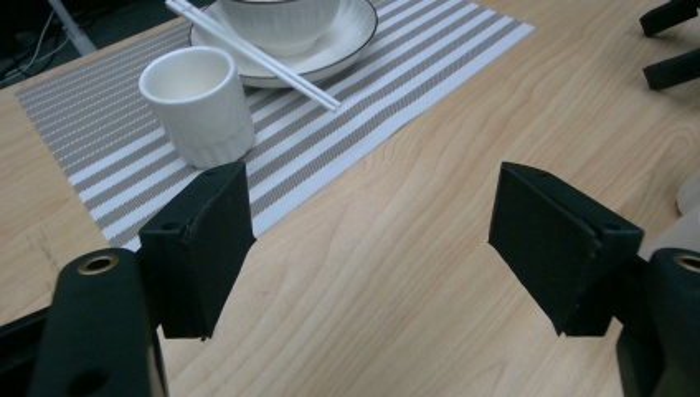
Q1. The striped mat located at (x=108, y=157) closer than 20 cm to the lens?
A1. No.

Q2. please estimate depth for point (x=334, y=157)
Round it. Tell me briefly.
A2. 28 cm from the camera.

Q3. If I drew a straight line from point (x=476, y=85) to the small white cup located at (x=198, y=103), how long would it be? Round it. Tell me briefly.
A3. Around 24 cm, point to point.

Q4. What depth would a depth sensor at the camera report for the small white cup located at (x=198, y=103)? Round it. Tell me briefly.
A4. About 23 cm.

Q5. Compute the depth of point (x=600, y=85) in camera coordinates. Round it. Tell me briefly.
A5. Roughly 33 cm.

